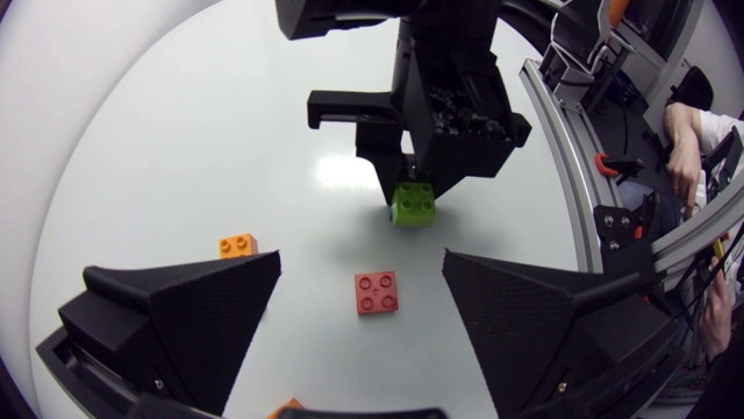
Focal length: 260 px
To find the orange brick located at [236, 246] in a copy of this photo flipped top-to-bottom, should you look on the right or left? left
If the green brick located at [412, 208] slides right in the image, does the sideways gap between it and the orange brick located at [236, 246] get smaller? no
